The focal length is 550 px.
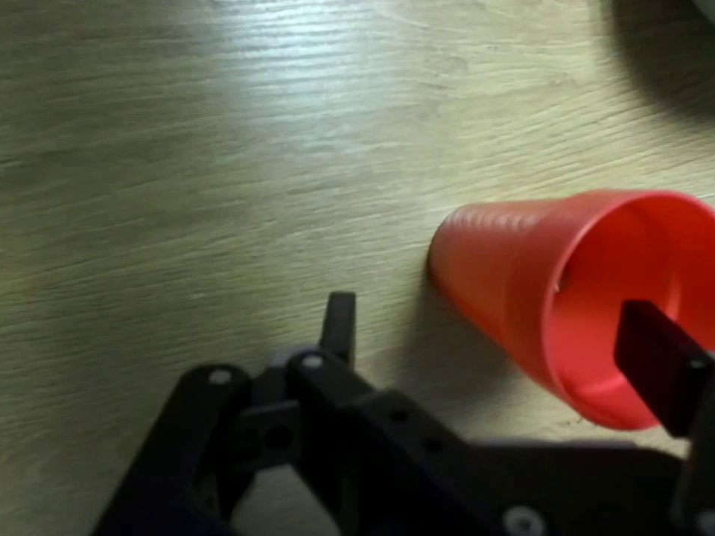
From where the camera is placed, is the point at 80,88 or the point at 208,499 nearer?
the point at 208,499

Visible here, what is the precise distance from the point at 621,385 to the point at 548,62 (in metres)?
0.153

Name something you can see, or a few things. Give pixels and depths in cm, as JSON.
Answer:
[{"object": "cup", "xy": [584, 298], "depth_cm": 22.9}]

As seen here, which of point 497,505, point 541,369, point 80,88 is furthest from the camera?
point 80,88

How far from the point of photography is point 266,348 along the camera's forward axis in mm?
239

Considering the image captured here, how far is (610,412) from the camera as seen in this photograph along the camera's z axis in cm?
16.9

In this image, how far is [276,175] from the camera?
0.229 metres

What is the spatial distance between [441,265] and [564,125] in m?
0.096

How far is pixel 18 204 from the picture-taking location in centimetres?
20.6

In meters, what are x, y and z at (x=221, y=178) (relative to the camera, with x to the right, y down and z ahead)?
(-0.055, -0.036, 0.223)

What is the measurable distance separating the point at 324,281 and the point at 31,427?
5.07 inches

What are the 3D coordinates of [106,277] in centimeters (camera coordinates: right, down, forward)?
(-9.8, 0.4, 21.8)

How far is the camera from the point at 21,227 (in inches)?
8.15

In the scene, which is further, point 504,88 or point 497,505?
point 504,88

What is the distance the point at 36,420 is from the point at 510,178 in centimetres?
22.7

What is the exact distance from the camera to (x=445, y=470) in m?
0.080

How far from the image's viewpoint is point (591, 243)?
22.6 cm

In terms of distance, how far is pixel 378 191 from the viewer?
0.241 meters
